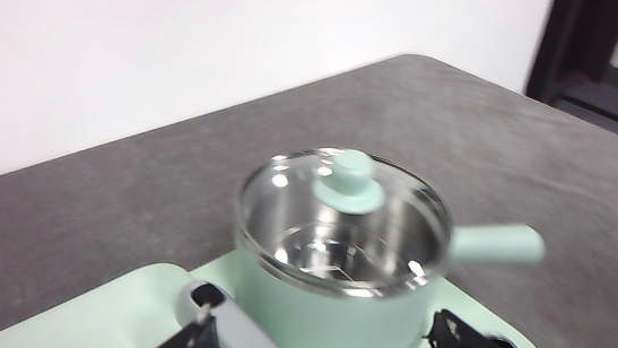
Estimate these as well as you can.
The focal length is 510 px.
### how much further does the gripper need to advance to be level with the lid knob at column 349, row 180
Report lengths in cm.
22.4 cm.

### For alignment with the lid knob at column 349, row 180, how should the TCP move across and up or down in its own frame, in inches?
0.6 in right / 1.4 in down.

